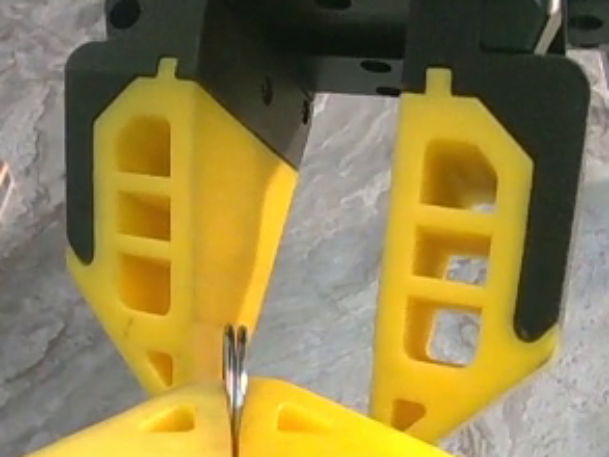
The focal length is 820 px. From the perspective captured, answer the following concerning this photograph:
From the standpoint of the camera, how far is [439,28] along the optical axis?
11.9 centimetres

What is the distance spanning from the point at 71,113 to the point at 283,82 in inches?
1.94

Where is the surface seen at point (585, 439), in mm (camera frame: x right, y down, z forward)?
(107, 80, 340)

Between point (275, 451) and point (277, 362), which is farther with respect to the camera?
point (277, 362)

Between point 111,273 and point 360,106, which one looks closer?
point 111,273

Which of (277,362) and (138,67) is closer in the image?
(138,67)

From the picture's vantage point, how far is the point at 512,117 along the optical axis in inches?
4.60

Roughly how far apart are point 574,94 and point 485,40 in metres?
0.014

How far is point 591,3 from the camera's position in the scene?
0.457ft

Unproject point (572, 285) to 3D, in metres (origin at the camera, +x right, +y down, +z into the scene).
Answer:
(0.124, 0.025, 0.400)

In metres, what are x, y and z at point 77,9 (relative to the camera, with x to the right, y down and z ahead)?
(-0.191, -0.184, 0.658)

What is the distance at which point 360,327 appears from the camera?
387 millimetres

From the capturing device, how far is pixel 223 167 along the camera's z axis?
14.6cm

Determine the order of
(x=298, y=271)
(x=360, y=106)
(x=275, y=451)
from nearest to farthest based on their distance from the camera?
1. (x=275, y=451)
2. (x=298, y=271)
3. (x=360, y=106)

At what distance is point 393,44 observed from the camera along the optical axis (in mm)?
160

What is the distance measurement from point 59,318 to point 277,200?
10.17 inches

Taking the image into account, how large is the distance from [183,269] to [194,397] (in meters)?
0.052

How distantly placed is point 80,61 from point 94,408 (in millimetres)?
252

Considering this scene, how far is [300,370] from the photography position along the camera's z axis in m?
0.371

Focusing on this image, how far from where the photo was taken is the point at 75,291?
41.3 cm

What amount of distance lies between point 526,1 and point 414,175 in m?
0.029

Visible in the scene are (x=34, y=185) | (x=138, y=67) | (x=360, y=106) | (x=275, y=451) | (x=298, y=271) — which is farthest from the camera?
(x=360, y=106)

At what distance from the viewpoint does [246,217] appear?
0.516 feet
